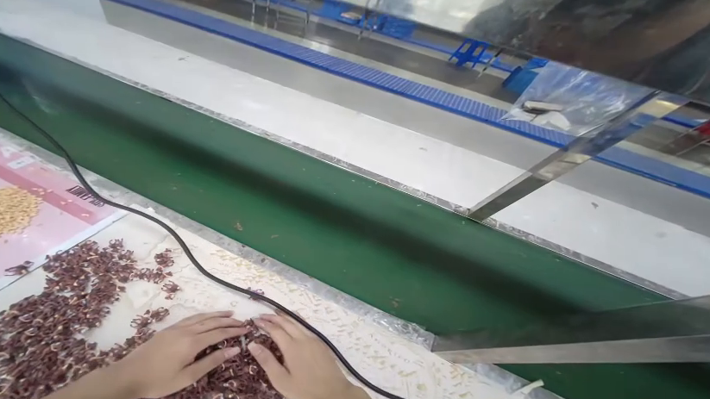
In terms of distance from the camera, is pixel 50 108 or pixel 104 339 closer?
pixel 104 339

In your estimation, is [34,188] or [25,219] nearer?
[25,219]

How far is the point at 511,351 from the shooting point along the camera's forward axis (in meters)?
0.35

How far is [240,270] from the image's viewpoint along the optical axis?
0.43 m

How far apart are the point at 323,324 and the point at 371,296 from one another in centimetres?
11.5

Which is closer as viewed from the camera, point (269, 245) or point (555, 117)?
point (269, 245)

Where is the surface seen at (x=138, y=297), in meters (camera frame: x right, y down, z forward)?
(-0.331, 0.201, 0.345)

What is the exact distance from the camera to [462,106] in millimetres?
3774

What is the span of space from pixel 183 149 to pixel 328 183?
1.255ft

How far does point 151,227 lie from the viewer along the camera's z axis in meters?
0.43

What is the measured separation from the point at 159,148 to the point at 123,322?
1.703 ft

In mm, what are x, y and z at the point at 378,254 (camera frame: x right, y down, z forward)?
(43, 152, 573)

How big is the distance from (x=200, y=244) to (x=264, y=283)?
0.494ft

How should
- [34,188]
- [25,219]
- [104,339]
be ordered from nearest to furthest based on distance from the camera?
[104,339], [25,219], [34,188]

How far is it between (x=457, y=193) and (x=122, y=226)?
82.6 cm

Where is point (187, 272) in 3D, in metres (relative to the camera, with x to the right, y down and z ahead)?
(-0.280, 0.163, 0.400)

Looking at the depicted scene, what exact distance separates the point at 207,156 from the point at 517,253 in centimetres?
81.1

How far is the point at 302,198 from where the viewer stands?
627 millimetres

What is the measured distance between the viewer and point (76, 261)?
0.34 meters

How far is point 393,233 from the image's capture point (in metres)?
0.64

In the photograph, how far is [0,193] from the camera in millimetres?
378

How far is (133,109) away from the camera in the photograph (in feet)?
2.26

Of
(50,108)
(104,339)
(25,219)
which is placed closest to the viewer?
(104,339)
